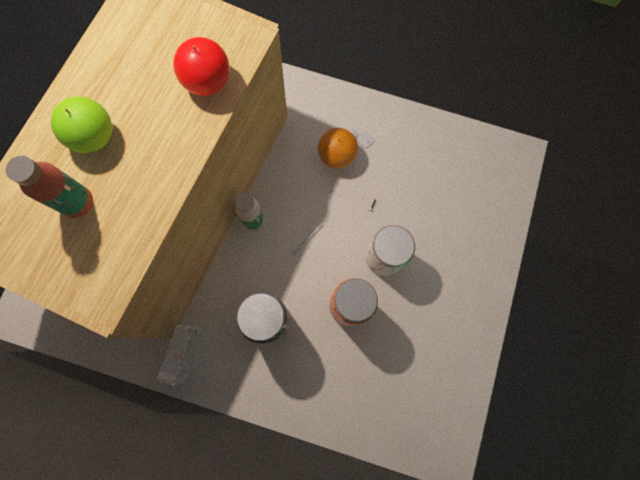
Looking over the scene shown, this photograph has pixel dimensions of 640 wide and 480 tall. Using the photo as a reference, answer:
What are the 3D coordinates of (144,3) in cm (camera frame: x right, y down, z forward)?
(-25.8, -34.7, 67.3)

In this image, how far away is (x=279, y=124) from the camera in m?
0.899

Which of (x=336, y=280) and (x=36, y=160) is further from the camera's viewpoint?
(x=336, y=280)

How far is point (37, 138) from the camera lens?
0.625 metres

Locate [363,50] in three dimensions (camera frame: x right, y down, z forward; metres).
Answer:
(0.184, -0.799, 1.932)

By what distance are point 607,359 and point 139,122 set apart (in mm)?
1780

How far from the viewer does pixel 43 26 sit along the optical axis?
192.5 centimetres

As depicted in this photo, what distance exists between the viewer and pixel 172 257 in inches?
25.88

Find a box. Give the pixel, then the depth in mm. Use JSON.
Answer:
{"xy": [179, 355], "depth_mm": 763}

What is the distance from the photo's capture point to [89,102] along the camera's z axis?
0.578m

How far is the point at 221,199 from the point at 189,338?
239 mm

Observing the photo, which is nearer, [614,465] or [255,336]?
[255,336]

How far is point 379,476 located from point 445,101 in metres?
1.560

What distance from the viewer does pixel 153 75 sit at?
64.9 centimetres

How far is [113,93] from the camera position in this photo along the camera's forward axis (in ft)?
2.104

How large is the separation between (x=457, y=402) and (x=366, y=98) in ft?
2.022

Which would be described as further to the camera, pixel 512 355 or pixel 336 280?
pixel 512 355

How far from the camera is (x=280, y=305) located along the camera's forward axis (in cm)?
70.5
